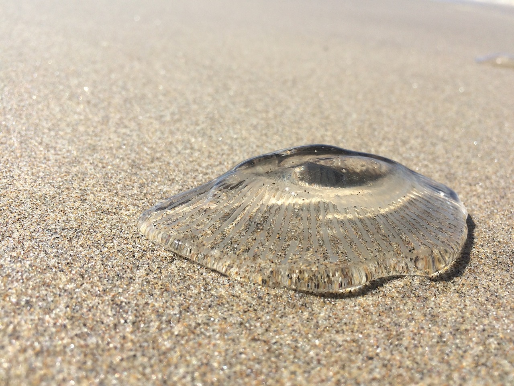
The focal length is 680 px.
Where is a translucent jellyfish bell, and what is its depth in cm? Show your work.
Pixel: (312, 222)
Opposite edges: (137, 222), (464, 219)
Size in the image = √((464 − 137)² + (222 − 219)²) = 327 px
Real size ≈ 7.2 cm
Depth = focal length × real size ÷ size in the image = 680 × 7.2 ÷ 327 = 15.0 cm
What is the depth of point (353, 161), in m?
0.16
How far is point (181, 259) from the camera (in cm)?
14.6
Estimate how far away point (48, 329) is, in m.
0.12
